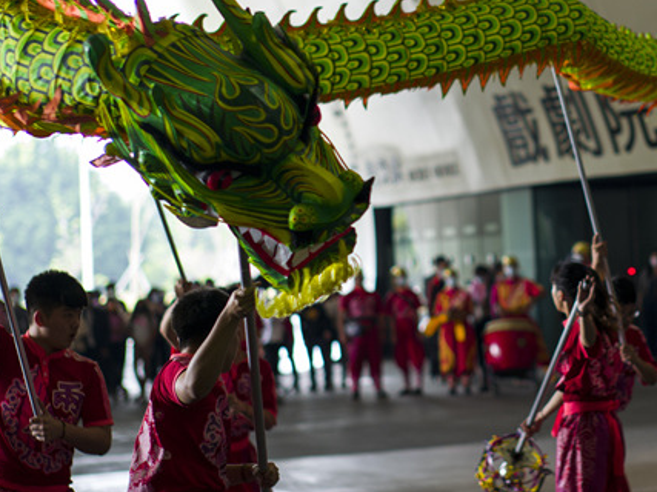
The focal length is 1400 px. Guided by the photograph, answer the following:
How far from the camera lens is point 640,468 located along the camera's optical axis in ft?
34.3

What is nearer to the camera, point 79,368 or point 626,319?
point 79,368

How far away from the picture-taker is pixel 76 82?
364 centimetres

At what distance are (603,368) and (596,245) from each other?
0.56 m

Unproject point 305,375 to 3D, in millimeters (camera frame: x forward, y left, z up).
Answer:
(24442, 381, -2245)

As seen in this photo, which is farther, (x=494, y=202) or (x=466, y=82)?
(x=494, y=202)

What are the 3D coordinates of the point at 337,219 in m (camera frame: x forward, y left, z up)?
(3.57, -0.02, 0.07)

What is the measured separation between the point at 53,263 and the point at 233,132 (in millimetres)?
59670

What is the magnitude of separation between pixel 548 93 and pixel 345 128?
6.67m

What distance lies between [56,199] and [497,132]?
41698mm

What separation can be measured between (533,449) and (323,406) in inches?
472

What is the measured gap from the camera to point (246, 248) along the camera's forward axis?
141 inches

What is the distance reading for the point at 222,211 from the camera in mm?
3500

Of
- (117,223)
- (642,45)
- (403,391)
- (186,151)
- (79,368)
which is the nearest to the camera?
(186,151)

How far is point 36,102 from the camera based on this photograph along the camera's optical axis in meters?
3.79

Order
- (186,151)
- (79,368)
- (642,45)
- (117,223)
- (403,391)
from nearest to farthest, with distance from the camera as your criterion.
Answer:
(186,151) → (79,368) → (642,45) → (403,391) → (117,223)

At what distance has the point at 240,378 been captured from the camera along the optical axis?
253 inches

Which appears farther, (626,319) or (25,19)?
(626,319)

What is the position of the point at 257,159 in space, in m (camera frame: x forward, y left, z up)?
(3.44, 0.17, 0.21)

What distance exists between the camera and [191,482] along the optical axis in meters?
3.94

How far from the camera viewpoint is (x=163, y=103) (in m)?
3.41

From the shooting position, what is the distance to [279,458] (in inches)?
495

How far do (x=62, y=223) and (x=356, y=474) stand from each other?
52.0 meters
